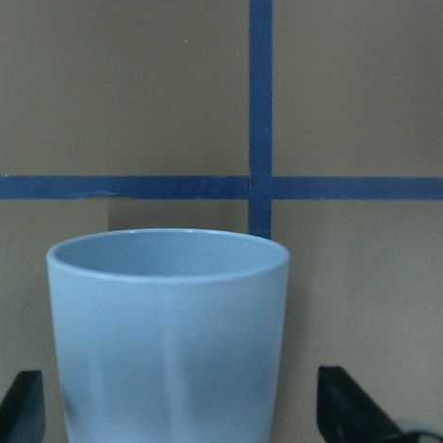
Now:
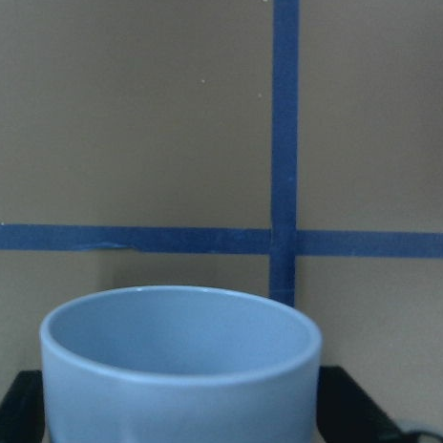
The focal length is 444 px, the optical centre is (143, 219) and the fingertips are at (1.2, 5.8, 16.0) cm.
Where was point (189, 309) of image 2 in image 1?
[177, 248]
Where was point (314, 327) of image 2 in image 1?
[283, 249]
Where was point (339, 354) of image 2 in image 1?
[312, 286]
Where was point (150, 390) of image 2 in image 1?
[143, 288]
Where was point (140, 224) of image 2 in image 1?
[132, 174]
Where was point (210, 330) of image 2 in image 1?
[196, 265]
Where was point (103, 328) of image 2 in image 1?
[101, 265]
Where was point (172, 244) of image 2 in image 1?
[160, 191]
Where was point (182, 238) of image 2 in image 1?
[170, 185]
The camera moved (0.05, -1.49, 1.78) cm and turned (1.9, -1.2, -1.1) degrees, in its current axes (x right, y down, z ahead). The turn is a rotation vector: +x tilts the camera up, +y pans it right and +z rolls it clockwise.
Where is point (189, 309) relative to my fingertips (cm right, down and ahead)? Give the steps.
Same point in image 1: (177, 248)
Lens distortion: small
Corrected for the turn = (177, 248) rotated by (-1.9, 1.2, 1.1) degrees = (186, 264)
Parallax in y = 264 − 309 = -45 px
Pixels from centre = 264 − 219 = 45 px
Depth = (focal length × move down − pixels from centre × move ahead) ÷ parallax = (444 × (-1.49) − 45 × 1.78) ÷ (-45) = (-661.56 − 80.1) ÷ (-45) = -741.66 ÷ (-45) = 16.5 cm
Right of the camera = (x − centre x) × depth ÷ focal length = (189 − 143) × 16.5 ÷ 444 = 1.7 cm
Down from the camera = (y − centre y) × depth ÷ focal length = (309 − 219) × 16.5 ÷ 444 = 3.3 cm
From the fingertips = (right, down, depth) − fingertips = (1.7, 3.3, 16.5) − (1.2, 5.8, 16.0) = (0.5, -2.5, 0.5) cm
Between the fingers? no
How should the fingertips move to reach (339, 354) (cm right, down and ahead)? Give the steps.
Same point in image 1: (312, 286)
Lens distortion: small
Corrected for the turn = (312, 286) rotated by (-1.9, 1.2, 1.1) degrees = (322, 305)
Parallax in y = 305 − 354 = -49 px
Pixels from centre = 305 − 219 = 86 px
Depth = (focal length × move down − pixels from centre × move ahead) ÷ parallax = (444 × (-1.49) − 86 × 1.78) ÷ (-49) = (-661.56 − 153.08) ÷ (-49) = -814.64 ÷ (-49) = 16.6 cm
Right of the camera = (x − centre x) × depth ÷ focal length = (339 − 143) × 16.6 ÷ 444 = 7.3 cm
Down from the camera = (y − centre y) × depth ÷ focal length = (354 − 219) × 16.6 ÷ 444 = 5.0 cm
From the fingertips = (right, down, depth) − fingertips = (7.3, 5.0, 16.6) − (1.2, 5.8, 16.0) = (6.1, -0.8, 0.6) cm
Between the fingers? no
